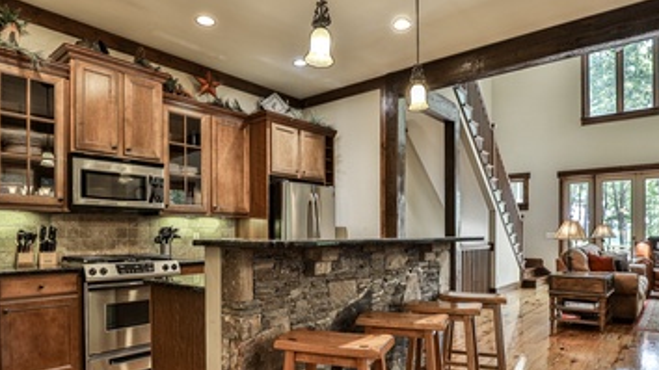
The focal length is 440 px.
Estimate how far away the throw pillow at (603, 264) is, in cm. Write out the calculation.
Endpoints: (588, 262), (615, 263)
Physical size ≈ 35.6 cm
Apparent size = √((615 − 588)² + (263 − 262)²) = 27 px
Depth = focal length × physical size ÷ apparent size = 440 × 35.6 ÷ 27 = 580.1 cm
